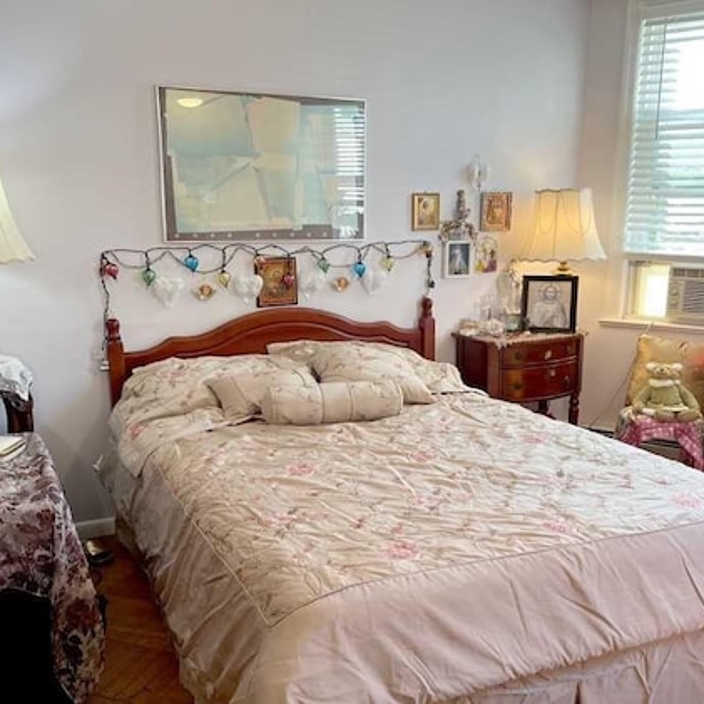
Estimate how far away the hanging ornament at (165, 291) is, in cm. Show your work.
Edge pixels: (151, 287), (183, 287)
Actual size ≈ 13.9 cm
Apparent size = 183 − 151 = 32 px
Focal length ≈ 750 px
Depth = focal length × actual size ÷ apparent size = 750 × 13.9 ÷ 32 = 325.8 cm
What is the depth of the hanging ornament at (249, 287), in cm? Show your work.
Edge pixels: (231, 287), (262, 287)
Actual size ≈ 14.1 cm
Apparent size = 262 − 231 = 31 px
Depth = focal length × actual size ÷ apparent size = 750 × 14.1 ÷ 31 = 341.1 cm
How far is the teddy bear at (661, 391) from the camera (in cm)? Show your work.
Edge pixels: (630, 407), (700, 406)
Actual size ≈ 34.3 cm
Apparent size = √((700 − 630)² + (407 − 406)²) = 70 px
Depth = focal length × actual size ÷ apparent size = 750 × 34.3 ÷ 70 = 367.5 cm
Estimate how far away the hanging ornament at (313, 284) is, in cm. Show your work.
Edge pixels: (312, 265), (311, 298)
Actual size ≈ 15.6 cm
Apparent size = √((312 − 311)² + (298 − 265)²) = 33 px
Depth = focal length × actual size ÷ apparent size = 750 × 15.6 ÷ 33 = 354.5 cm
